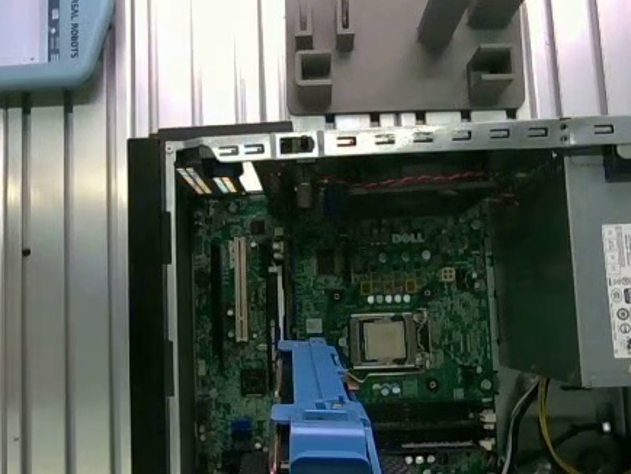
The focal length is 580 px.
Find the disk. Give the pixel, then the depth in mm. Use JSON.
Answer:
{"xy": [323, 435], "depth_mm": 132}

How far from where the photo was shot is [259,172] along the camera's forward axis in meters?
0.40

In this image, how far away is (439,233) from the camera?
488mm

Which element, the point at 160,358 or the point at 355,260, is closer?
the point at 160,358

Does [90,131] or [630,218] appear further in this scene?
[90,131]

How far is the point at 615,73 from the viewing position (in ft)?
1.73

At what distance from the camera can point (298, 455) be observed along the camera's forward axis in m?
0.13

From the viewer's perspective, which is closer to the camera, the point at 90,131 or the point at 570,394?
the point at 570,394

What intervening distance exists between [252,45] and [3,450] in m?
0.43

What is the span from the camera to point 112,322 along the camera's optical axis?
499 mm

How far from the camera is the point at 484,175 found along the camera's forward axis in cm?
35.3

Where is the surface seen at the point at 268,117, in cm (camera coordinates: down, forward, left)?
(-10.7, 52.1, 4.3)

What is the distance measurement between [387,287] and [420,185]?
0.494 ft

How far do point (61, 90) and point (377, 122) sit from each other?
293mm

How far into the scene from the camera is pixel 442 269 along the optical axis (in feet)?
1.58

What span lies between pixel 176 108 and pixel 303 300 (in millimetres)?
210

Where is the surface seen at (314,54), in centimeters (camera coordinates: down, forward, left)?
(-15.0, 48.3, 0.1)

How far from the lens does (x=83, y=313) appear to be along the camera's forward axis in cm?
50.0
